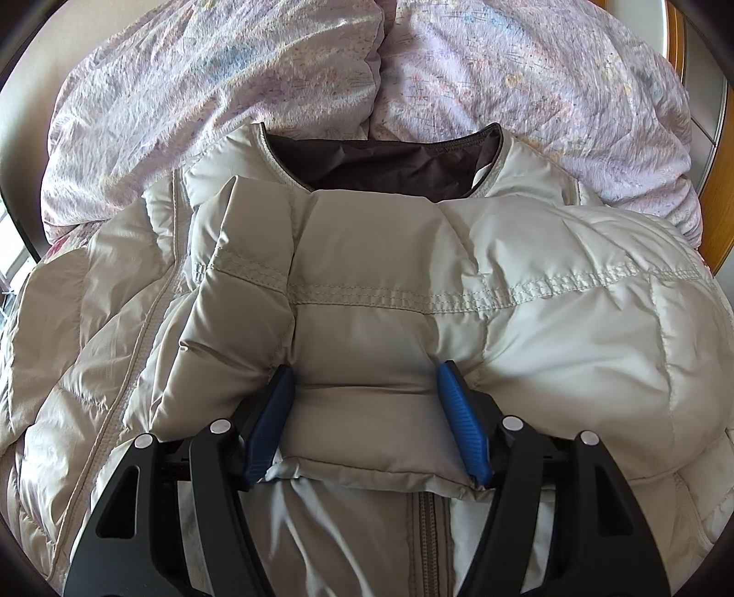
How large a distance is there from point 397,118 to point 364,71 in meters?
0.060

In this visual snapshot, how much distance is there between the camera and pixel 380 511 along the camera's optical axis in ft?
0.296

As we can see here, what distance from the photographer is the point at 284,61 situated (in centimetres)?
17.2

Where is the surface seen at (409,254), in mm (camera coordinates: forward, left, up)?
(135, -21, 21)

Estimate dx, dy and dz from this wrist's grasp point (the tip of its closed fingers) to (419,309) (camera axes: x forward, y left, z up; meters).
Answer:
(0.002, -0.024, 0.032)

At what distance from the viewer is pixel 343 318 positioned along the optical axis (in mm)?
127

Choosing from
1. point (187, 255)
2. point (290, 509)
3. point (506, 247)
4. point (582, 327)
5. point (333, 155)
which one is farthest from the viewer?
point (333, 155)

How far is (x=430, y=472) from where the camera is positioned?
0.294 ft

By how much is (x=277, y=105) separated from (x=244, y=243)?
0.171 meters

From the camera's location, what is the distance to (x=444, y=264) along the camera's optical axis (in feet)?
0.439

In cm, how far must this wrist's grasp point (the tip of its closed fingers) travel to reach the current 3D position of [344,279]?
4.7

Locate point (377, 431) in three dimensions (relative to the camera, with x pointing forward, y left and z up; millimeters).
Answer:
(103, -4, -52)

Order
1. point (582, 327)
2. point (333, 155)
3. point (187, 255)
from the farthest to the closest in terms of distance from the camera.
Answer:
1. point (333, 155)
2. point (187, 255)
3. point (582, 327)

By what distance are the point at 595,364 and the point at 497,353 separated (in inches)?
2.09

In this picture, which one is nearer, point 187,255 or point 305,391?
point 305,391

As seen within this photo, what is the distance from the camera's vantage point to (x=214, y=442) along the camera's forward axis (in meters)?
0.066

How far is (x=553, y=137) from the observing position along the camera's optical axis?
200 mm

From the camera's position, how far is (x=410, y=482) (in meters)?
0.089

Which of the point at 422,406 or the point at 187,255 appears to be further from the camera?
the point at 187,255

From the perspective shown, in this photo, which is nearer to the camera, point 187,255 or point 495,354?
point 495,354

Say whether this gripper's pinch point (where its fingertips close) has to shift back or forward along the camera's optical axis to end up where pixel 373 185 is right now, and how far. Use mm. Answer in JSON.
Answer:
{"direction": "forward", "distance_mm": 69}

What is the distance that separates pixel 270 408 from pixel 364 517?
0.192ft

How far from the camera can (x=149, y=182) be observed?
0.751 ft

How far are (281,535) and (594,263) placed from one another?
7.90 inches

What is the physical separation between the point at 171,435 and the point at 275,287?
2.90 inches

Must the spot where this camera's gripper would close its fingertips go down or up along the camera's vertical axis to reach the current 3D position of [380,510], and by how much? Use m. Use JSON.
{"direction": "down", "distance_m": 0.049}

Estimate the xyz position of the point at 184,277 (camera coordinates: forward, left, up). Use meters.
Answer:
(0.153, 0.116, 0.013)
